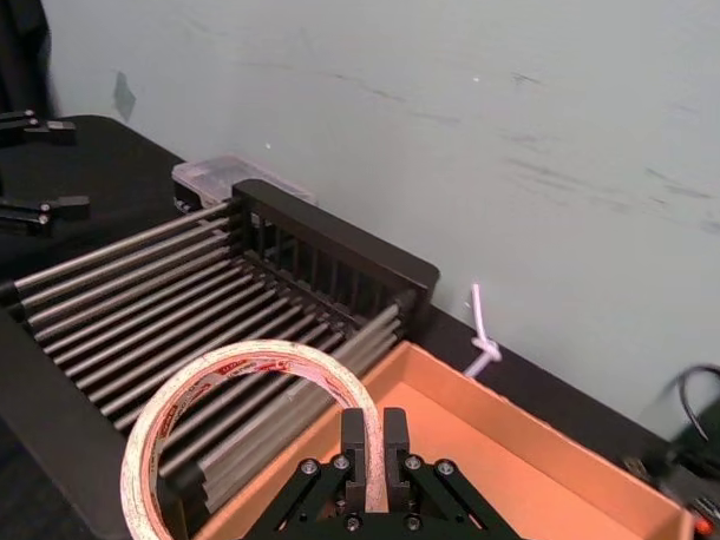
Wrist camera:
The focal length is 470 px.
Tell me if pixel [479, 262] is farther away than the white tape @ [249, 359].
yes
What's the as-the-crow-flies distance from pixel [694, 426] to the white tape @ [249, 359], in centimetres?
roughly 32.5 centimetres
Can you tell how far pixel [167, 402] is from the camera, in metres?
roughly 0.177 metres
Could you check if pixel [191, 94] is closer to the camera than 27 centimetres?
no
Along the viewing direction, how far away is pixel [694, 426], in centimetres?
roughly 32.9 centimetres
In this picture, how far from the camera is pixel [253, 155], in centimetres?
roughly 57.7 centimetres
